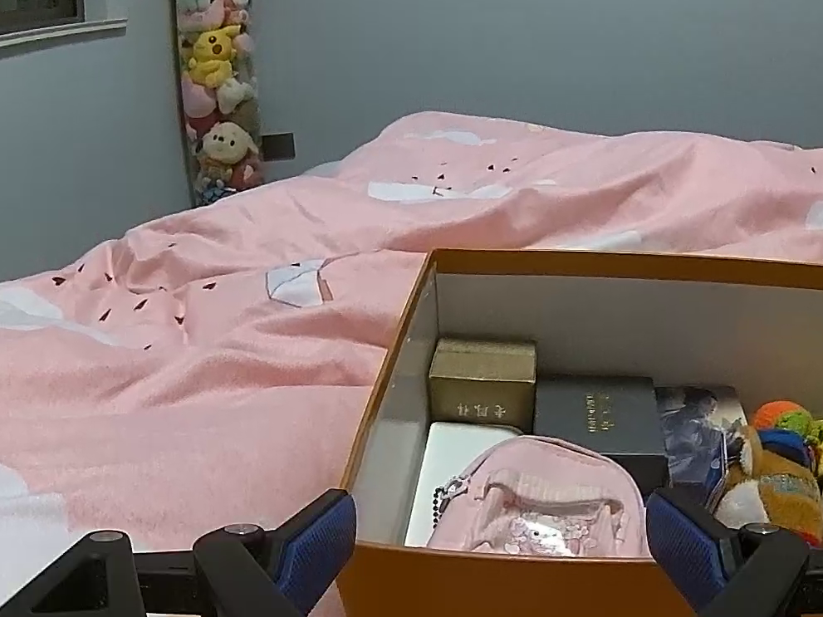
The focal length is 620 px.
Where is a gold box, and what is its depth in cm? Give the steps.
Pixel: (482, 379)
Edges: (478, 424), (485, 341)
Span in the image = sqrt((485 - 478)**2 + (424 - 341)**2) = 83 px
Actual span ~ 4.8 cm
Depth = focal length * actual span / span in the image = 620 * 4.8 / 83 = 35.9 cm
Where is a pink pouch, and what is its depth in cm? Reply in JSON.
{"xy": [541, 500], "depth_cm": 25.2}
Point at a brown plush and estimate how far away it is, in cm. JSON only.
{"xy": [773, 487], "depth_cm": 25.2}
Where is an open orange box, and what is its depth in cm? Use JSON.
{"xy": [499, 608], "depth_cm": 18.1}
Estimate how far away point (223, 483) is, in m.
0.219
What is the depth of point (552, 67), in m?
1.824
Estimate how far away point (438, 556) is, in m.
0.170
